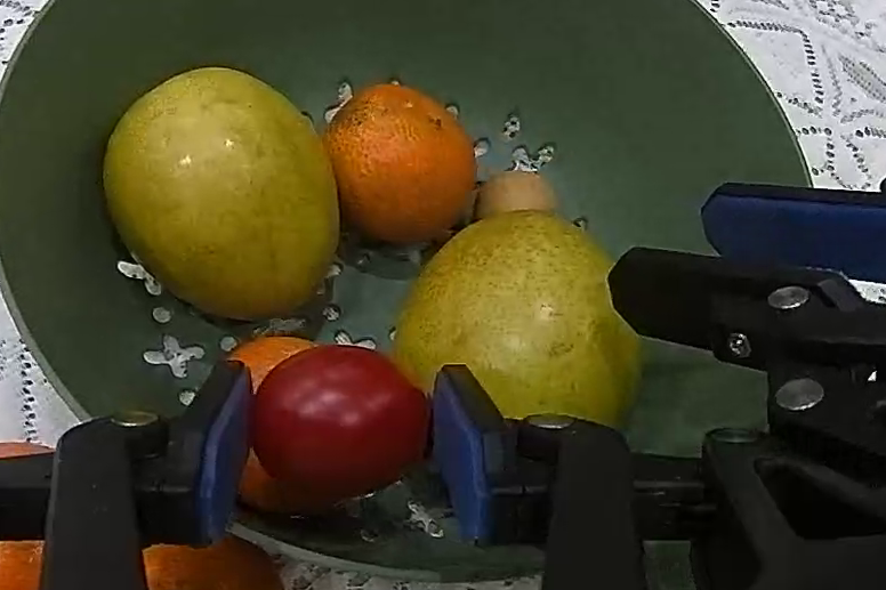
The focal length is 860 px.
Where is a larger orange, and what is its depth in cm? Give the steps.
Location: (403, 161)
Opposite edges: (382, 83), (424, 241)
Apparent size = √((424 - 382)² + (241 - 83)²) = 163 px
True size ≈ 4.6 cm
Distance = focal length × true size / apparent size = 860 × 4.6 / 163 = 24.3 cm
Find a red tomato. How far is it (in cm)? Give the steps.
Location: (333, 423)
Opposite edges: (340, 346), (340, 498)
Apparent size = 498 - 346 = 152 px
True size ≈ 2.7 cm
Distance = focal length × true size / apparent size = 860 × 2.7 / 152 = 15.3 cm
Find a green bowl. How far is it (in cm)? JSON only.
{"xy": [581, 69], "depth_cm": 25.8}
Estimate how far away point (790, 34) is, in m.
0.35
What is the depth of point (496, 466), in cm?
10.4
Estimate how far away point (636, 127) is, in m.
0.25
